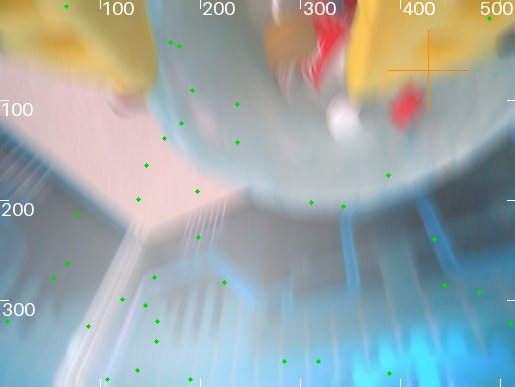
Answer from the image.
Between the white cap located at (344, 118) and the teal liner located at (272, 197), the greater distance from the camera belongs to the white cap.
